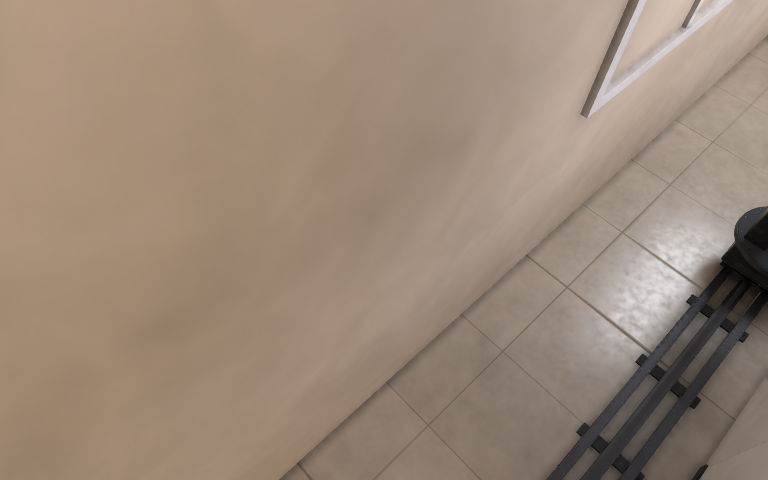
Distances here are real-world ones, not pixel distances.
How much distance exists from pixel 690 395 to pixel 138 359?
233.3 cm

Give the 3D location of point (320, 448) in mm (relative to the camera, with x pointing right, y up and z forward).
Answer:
(-263, -865, 2304)

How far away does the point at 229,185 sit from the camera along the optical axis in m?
0.90

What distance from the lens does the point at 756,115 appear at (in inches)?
138.98

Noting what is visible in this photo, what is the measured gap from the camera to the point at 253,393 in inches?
59.13

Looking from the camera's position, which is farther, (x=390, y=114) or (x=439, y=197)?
(x=439, y=197)

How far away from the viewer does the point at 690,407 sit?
244.8cm

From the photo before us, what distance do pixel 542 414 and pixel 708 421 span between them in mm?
724

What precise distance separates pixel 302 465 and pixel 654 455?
1.47m

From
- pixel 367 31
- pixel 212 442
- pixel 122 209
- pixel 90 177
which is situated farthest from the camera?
pixel 212 442

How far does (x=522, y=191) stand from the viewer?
6.901ft

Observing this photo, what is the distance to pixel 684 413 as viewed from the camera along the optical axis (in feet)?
7.98

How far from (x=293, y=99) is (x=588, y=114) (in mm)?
1419

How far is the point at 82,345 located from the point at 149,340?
0.13 metres

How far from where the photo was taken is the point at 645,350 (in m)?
2.60

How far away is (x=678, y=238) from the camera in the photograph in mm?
2966

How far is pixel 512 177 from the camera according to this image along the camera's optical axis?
1.91m

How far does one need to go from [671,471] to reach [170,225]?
7.563ft

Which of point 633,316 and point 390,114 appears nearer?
point 390,114

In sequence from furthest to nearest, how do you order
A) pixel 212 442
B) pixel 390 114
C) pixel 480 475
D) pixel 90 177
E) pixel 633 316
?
1. pixel 633 316
2. pixel 480 475
3. pixel 212 442
4. pixel 390 114
5. pixel 90 177

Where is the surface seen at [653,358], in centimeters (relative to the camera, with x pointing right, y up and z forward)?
(122.8, -54.0, 253.1)

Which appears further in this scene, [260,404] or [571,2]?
[260,404]

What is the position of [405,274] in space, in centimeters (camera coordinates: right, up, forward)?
(6.8, -10.9, 176.2)
